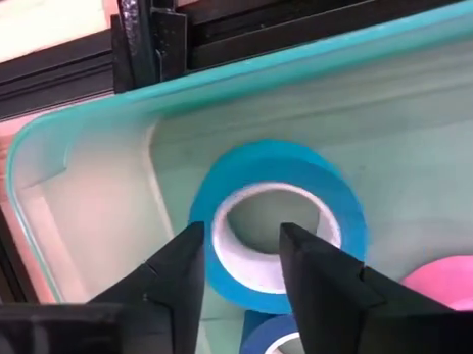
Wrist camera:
State whether the light-blue tape roll located at (x=332, y=204) appears left or right of the gripper. Answer: right
Gripper-to-dark-blue roll located at (x=267, y=346) alignment offset, please. [centimeters] Round it. Count right and down as positive. Answer: (+1, +5)
For the pink roll located at (x=466, y=291), what's the left/right correction for the gripper (centimeters)? Round it. Positive means right. Answer: +8
Should the arm shift up or down, in the image from its camera, to be aimed at the pink roll located at (x=466, y=291)? Answer: down
Which direction, up or down in its own view, must the hand go to point right at the light-blue tape roll located at (x=332, y=204)? Answer: up
